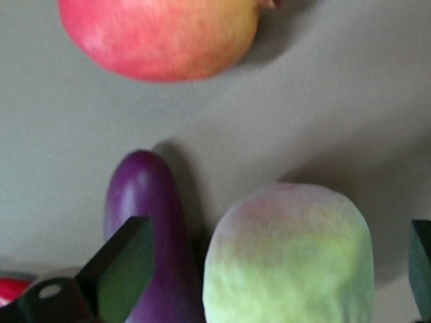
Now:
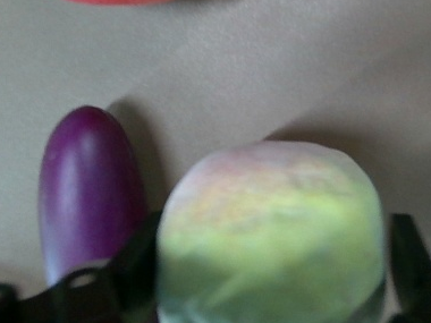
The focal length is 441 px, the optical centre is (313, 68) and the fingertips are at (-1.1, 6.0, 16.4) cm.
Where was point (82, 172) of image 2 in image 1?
[138, 204]
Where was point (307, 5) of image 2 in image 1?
[317, 72]
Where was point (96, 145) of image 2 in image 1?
[149, 182]
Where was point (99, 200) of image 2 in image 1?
[152, 225]
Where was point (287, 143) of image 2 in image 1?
[300, 187]
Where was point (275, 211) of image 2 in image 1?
[294, 250]
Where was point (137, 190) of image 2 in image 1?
[180, 216]
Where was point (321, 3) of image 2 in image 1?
[329, 71]
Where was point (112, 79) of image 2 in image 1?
[160, 125]
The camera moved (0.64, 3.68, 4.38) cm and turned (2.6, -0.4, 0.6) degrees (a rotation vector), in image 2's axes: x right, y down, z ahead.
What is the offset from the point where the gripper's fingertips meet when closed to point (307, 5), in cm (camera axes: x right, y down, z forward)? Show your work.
In image 1: (317, 72)
Lens distortion: small
With the camera's turn undone = (317, 72) rotated by (-2.6, 0.4, -0.6) degrees = (320, 92)
Disparity in y = 92 - 5 = 87 px
Pixels from centre = 92 - 68 = 24 px
Depth = (focal length · move down - pixels from centre · move ahead) / disparity = (441 · 3.68 - 24 · 4.38) / 87 = (1622.88 - 105.12) / 87 = 1517.76 / 87 = 17.4 cm
Right of the camera = (x - centre x) · depth / focal length = (307 - 313) · 17.4 / 441 = -0.2 cm
Down from the camera = (y - centre y) · depth / focal length = (5 - 68) · 17.4 / 441 = -2.5 cm
Offset = (right, down, depth) - fingertips = (-0.2, -2.5, 17.4) - (-1.1, 6.0, 16.4) = (0.9, -8.5, 1.0) cm
Would the fingertips close on that exact spot? no
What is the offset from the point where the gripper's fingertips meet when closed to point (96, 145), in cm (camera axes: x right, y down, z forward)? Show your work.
In image 1: (149, 182)
Lens distortion: small
With the camera's turn undone = (149, 182) rotated by (-2.6, 0.4, -0.6) degrees = (152, 205)
Disparity in y = 205 - 145 = 60 px
Pixels from centre = 205 - 68 = 137 px
Depth = (focal length · move down - pixels from centre · move ahead) / disparity = (441 · 3.68 - 137 · 4.38) / 60 = (1622.88 - 600.06) / 60 = 1022.82 / 60 = 17.0 cm
Right of the camera = (x - centre x) · depth / focal length = (96 - 313) · 17.0 / 441 = -8.4 cm
Down from the camera = (y - centre y) · depth / focal length = (145 - 68) · 17.0 / 441 = 3.0 cm
Offset = (right, down, depth) - fingertips = (-8.4, 3.0, 17.0) - (-1.1, 6.0, 16.4) = (-7.3, -3.0, 0.6) cm
Would the fingertips close on that exact spot? no
